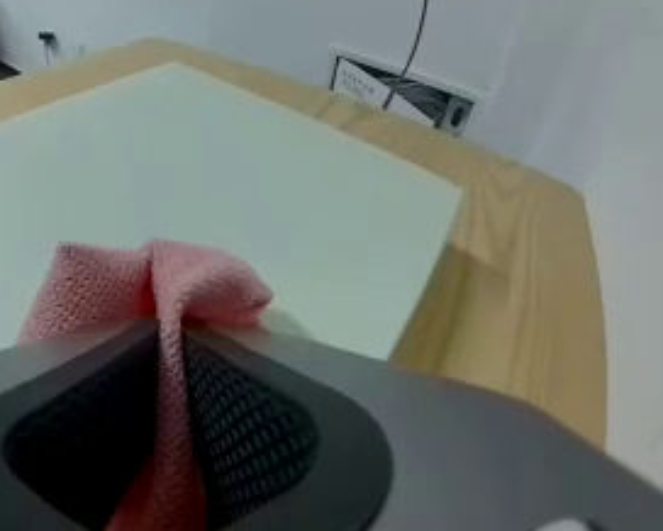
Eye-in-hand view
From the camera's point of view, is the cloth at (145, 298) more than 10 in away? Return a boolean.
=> false
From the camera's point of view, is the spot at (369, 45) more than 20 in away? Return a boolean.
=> true
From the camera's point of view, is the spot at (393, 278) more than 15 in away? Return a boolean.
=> false
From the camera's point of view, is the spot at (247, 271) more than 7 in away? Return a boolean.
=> false
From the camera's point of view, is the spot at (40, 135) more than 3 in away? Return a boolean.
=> true
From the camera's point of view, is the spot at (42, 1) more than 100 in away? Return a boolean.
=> false
